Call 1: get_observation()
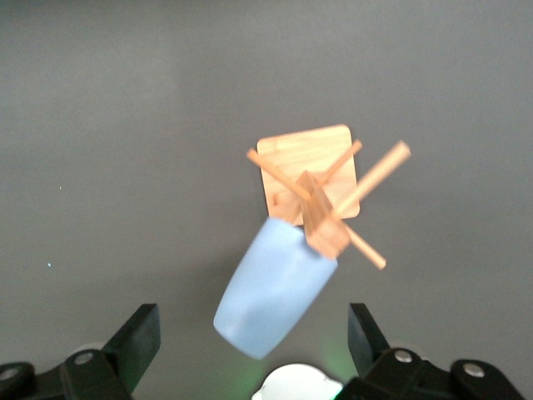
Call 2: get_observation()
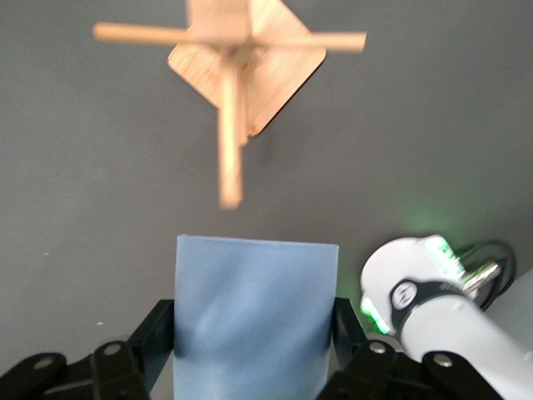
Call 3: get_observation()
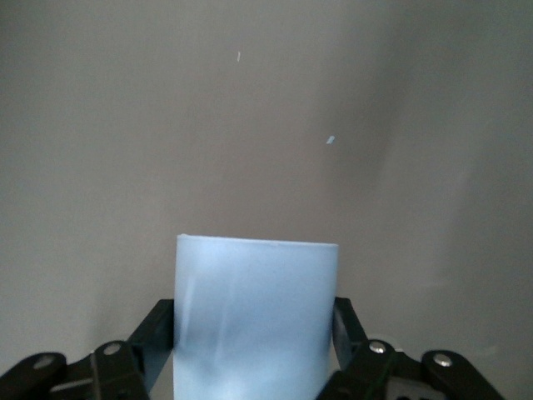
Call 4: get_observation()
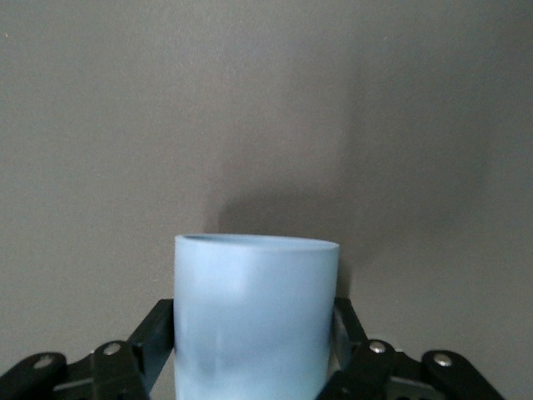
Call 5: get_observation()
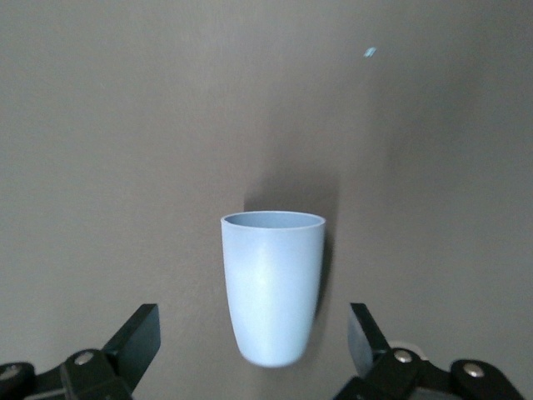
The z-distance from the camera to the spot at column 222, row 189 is 11.1 inches.
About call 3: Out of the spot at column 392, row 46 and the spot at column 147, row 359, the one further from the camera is the spot at column 392, row 46.
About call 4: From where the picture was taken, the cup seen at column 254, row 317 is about 4.5 inches away.
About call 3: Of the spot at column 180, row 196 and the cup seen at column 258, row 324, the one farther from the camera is the spot at column 180, row 196.
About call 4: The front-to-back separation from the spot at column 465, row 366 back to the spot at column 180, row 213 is 3.7 inches.
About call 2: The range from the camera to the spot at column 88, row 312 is 23.0 inches.
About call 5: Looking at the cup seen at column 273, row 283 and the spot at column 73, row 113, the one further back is the spot at column 73, row 113.
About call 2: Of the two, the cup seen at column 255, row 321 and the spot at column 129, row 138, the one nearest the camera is the cup seen at column 255, row 321.
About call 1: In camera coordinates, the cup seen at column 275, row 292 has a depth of 10.2 inches.
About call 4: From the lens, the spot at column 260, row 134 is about 7.4 inches away.
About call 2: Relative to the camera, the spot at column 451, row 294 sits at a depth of 17.2 inches.
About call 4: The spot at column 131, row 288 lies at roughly 7.6 inches from the camera.
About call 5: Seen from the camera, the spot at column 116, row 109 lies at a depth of 11.3 inches.
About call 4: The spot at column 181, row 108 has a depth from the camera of 7.5 inches.
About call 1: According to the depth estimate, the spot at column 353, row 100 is 21.3 inches from the camera.
